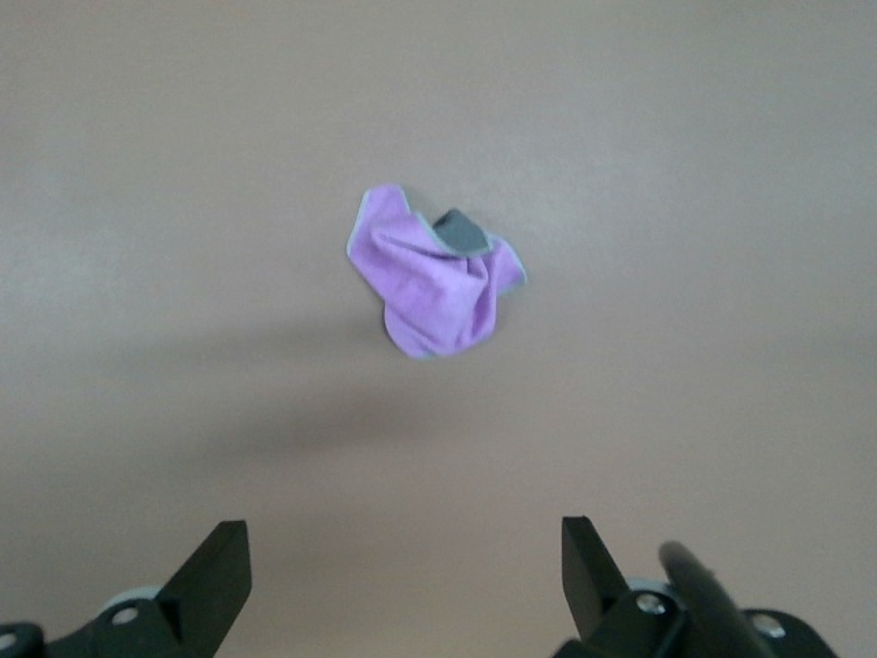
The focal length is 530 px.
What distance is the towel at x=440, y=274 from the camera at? Looks like 0.473 m.
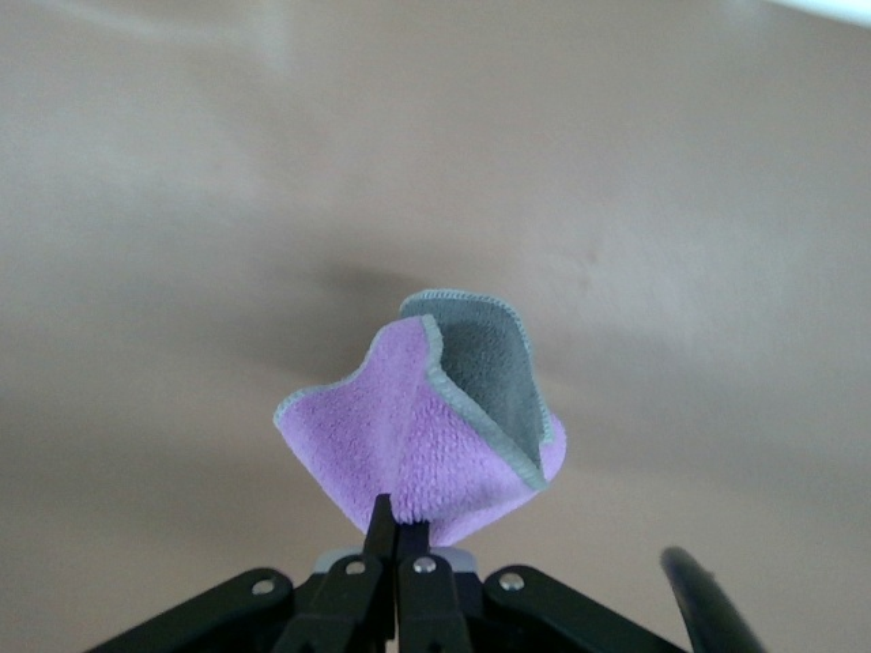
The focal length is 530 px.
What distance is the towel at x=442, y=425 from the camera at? Looks like 0.149 m.
